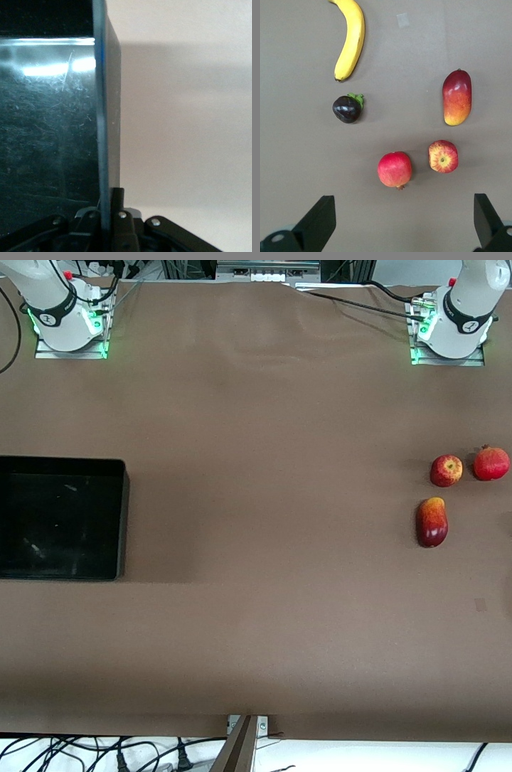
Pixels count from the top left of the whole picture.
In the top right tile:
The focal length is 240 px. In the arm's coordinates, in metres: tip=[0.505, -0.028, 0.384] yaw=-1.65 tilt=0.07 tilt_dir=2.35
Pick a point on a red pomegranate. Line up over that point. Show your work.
Red pomegranate: at (395, 169)
Spot straight below the gripper: (424, 114)
Gap right in the picture ≈ -0.061 m
Gap up in the picture ≈ -0.109 m
Picture right, in the arm's axes = (cos(yaw), sin(yaw)) = (cos(-1.65), sin(-1.65)) = (-0.079, -0.997)
Picture up, in the arm's axes = (-sin(yaw), cos(yaw)) = (0.997, -0.079)
Move = gap right · picture right + gap up · picture up = -0.061 · (-0.079, -0.997) + (-0.109) · (0.997, -0.079) = (-0.104, 0.069) m
New position = tip + move = (0.505, -0.028) + (-0.104, 0.069) = (0.401, 0.041) m
Length of the move = √((-0.104)² + 0.069²) = 0.125 m
Already lined up (within 0.02 m)? 0.125 ≥ 0.02, so no
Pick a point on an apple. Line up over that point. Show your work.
Apple: at (443, 156)
Spot straight below the gripper: (424, 114)
Gap right in the picture ≈ 0.042 m
Gap up in the picture ≈ -0.083 m
Picture right, in the arm's axes = (cos(yaw), sin(yaw)) = (cos(-1.65), sin(-1.65)) = (-0.079, -0.997)
Picture up, in the arm's axes = (-sin(yaw), cos(yaw)) = (0.997, -0.079)
Move = gap right · picture right + gap up · picture up = 0.042 · (-0.079, -0.997) + (-0.083) · (0.997, -0.079) = (-0.086, -0.035) m
New position = tip + move = (0.505, -0.028) + (-0.086, -0.035) = (0.419, -0.063) m
Length of the move = √((-0.086)² + (-0.035)²) = 0.093 m
Already lined up (within 0.02 m)? 0.093 ≥ 0.02, so no
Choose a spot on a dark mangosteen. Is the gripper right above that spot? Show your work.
Dark mangosteen: at (347, 108)
Spot straight below the gripper: (424, 114)
Gap right in the picture ≈ -0.161 m
Gap up in the picture ≈ 0.021 m
Picture right, in the arm's axes = (cos(yaw), sin(yaw)) = (cos(-1.65), sin(-1.65)) = (-0.079, -0.997)
Picture up, in the arm's axes = (-sin(yaw), cos(yaw)) = (0.997, -0.079)
Move = gap right · picture right + gap up · picture up = -0.161 · (-0.079, -0.997) + 0.021 · (0.997, -0.079) = (0.034, 0.159) m
New position = tip + move = (0.505, -0.028) + (0.034, 0.159) = (0.539, 0.131) m
Length of the move = √(0.034² + 0.159²) = 0.163 m
Lined up (within 0.02 m)? 0.163 ≥ 0.02, so no
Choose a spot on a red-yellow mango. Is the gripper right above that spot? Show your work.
Red-yellow mango: at (456, 98)
Spot straight below the gripper: (424, 114)
Gap right in the picture ≈ 0.071 m
Gap up in the picture ≈ 0.041 m
Picture right, in the arm's axes = (cos(yaw), sin(yaw)) = (cos(-1.65), sin(-1.65)) = (-0.079, -0.997)
Picture up, in the arm's axes = (-sin(yaw), cos(yaw)) = (0.997, -0.079)
Move = gap right · picture right + gap up · picture up = 0.071 · (-0.079, -0.997) + 0.041 · (0.997, -0.079) = (0.035, -0.074) m
New position = tip + move = (0.505, -0.028) + (0.035, -0.074) = (0.540, -0.102) m
Length of the move = √(0.035² + (-0.074)²) = 0.082 m
Lined up (within 0.02 m)? 0.082 ≥ 0.02, so no
